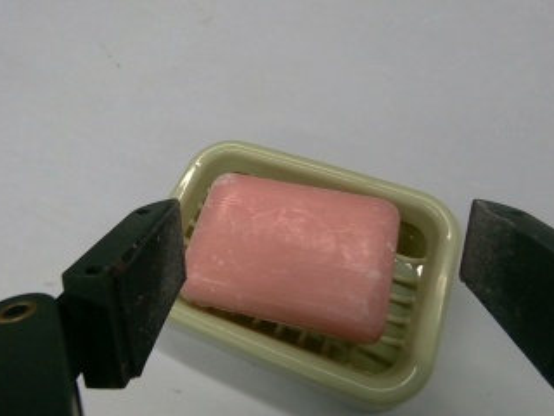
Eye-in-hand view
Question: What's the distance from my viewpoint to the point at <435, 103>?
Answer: Roughly 21.6 cm.

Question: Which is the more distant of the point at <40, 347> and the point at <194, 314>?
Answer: That would be the point at <194, 314>.

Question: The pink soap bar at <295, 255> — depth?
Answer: Depth: 13.5 cm.

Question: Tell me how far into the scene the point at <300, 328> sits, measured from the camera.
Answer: Around 13.5 cm.

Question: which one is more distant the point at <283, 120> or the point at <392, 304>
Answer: The point at <283, 120> is the more distant one.

